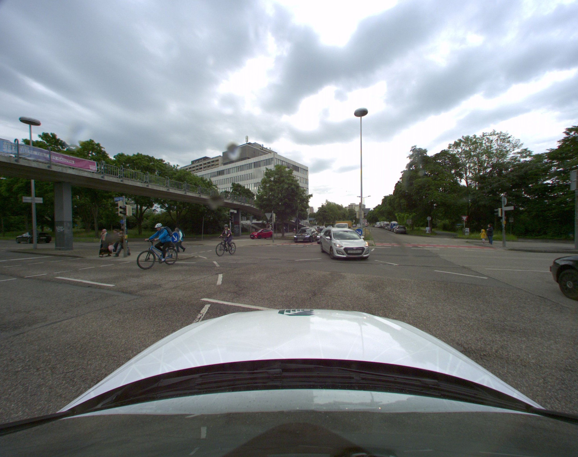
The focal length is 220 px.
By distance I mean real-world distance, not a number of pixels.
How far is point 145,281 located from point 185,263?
3.37 meters

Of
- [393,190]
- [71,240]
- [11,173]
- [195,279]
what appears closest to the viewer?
[195,279]

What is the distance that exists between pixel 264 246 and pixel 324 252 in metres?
6.34

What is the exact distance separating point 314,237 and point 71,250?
19801 millimetres

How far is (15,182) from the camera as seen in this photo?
30130 mm

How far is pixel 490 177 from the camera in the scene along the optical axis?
2794 centimetres

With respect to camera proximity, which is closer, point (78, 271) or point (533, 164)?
point (78, 271)

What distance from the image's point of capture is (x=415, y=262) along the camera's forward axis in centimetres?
909

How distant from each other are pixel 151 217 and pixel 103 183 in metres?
35.6

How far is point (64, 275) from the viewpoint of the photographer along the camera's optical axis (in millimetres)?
7327

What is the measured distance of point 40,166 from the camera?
43.8 ft

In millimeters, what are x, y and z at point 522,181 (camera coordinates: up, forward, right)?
(5375, 25980, 27565)

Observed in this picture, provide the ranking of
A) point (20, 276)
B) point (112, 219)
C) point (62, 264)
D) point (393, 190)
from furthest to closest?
point (112, 219) → point (393, 190) → point (62, 264) → point (20, 276)

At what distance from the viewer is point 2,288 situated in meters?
5.83

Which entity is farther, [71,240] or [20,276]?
[71,240]

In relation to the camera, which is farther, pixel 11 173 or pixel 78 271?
pixel 11 173

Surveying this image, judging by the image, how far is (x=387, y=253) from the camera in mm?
12363

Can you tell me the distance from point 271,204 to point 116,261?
16544 millimetres

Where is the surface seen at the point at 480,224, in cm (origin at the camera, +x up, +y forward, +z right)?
(43, 3379, 2927)

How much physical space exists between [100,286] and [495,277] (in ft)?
36.5

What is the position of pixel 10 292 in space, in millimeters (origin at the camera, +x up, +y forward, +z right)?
(-1600, 5354, -7001)

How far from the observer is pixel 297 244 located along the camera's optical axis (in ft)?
63.9

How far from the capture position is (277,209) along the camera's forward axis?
82.6ft
